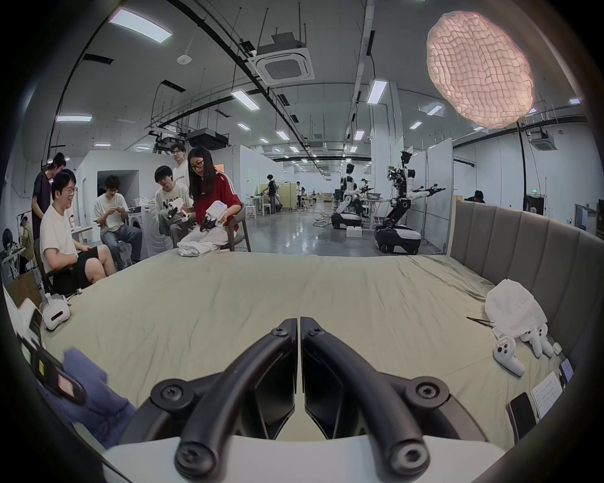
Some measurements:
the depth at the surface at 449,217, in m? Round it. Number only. 2.02
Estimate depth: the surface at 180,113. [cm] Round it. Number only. 486
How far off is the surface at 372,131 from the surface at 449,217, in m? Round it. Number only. 4.61
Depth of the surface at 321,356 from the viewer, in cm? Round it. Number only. 7
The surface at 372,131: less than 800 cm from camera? Yes.
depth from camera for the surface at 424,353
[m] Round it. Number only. 0.30
